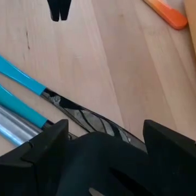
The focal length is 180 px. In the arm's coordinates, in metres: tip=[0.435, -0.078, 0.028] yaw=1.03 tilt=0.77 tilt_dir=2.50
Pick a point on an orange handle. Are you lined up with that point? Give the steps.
Orange handle: at (165, 13)
Where the gripper would land, going straight down: (103, 133)
Error right in the image ≈ 0.079 m
Error up in the image ≈ 0.143 m
Image right, in the arm's axes = (cos(yaw), sin(yaw)) = (cos(1.03), sin(1.03)) = (0.515, 0.857)
Image up, in the arm's axes = (-sin(yaw), cos(yaw)) = (-0.857, 0.515)
Move = error right · image right + error up · image up = 0.079 · (0.515, 0.857) + 0.143 · (-0.857, 0.515) = (-0.082, 0.141) m
Goal = tip + move = (0.435, -0.078) + (-0.082, 0.141) = (0.353, 0.063) m
Distance to move = √((-0.082)² + 0.141²) = 0.163 m
Lined up (within 0.02 m)? 0.163 ≥ 0.02, so no
